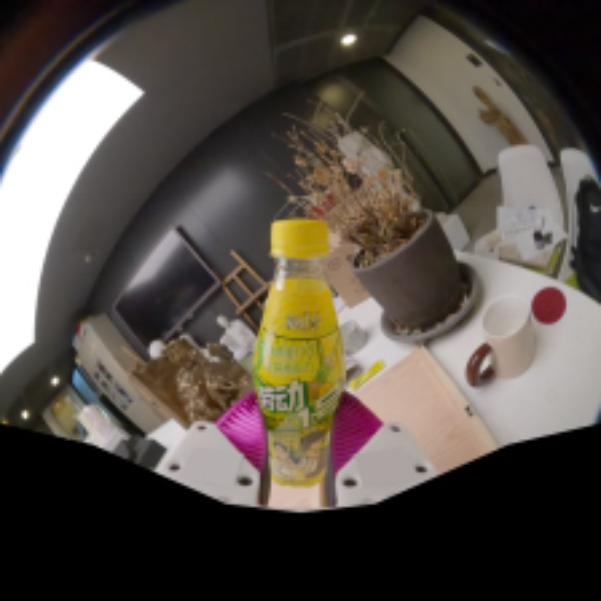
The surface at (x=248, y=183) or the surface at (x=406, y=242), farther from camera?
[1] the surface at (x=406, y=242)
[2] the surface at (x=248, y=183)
[2] the surface at (x=248, y=183)
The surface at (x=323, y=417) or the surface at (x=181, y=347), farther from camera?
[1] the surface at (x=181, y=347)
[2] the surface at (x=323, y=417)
[1] the surface at (x=181, y=347)
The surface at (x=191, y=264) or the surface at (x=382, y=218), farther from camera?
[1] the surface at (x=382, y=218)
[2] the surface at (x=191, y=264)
[2] the surface at (x=191, y=264)
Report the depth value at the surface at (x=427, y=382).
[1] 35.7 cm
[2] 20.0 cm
[1] 35.7 cm
